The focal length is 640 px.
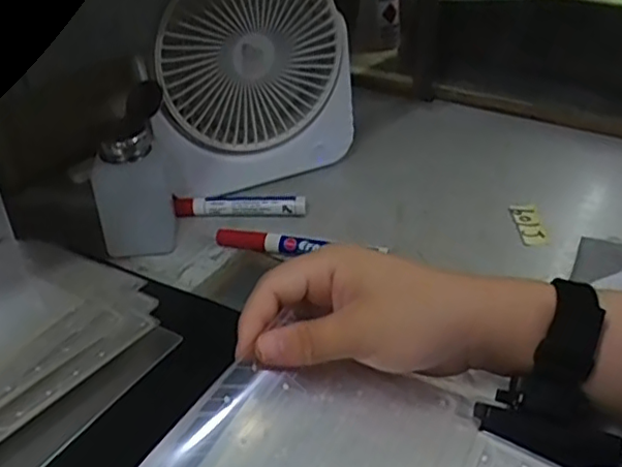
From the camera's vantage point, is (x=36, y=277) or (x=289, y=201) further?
(x=289, y=201)

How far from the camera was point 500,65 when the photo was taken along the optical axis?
2.718 feet

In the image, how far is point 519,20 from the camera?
0.743 metres

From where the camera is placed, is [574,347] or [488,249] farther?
[488,249]

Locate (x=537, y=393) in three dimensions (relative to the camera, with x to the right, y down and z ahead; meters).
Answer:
(0.117, 0.082, 0.330)

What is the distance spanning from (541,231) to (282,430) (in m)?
0.311

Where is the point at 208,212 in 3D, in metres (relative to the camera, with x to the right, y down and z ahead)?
(-0.091, -0.019, 0.567)

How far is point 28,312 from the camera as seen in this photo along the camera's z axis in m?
0.405

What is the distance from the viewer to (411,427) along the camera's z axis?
0.337 m

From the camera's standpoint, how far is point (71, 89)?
65.4 centimetres

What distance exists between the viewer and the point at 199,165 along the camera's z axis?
1.883 feet

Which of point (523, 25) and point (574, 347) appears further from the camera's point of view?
point (523, 25)

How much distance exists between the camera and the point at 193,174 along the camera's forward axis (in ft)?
1.882

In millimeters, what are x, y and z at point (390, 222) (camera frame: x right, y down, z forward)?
(68, -9, 554)

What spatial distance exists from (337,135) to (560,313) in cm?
34.1

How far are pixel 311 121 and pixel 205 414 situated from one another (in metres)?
0.354

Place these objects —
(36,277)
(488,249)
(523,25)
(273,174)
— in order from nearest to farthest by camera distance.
(36,277)
(488,249)
(273,174)
(523,25)

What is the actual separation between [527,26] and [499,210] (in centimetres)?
29.3

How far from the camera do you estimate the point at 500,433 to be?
32.4 centimetres

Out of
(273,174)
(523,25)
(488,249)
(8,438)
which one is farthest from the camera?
(523,25)

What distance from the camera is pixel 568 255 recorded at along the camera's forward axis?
509 mm

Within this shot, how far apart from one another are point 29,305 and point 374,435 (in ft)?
0.773

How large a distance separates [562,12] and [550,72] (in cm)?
9.4
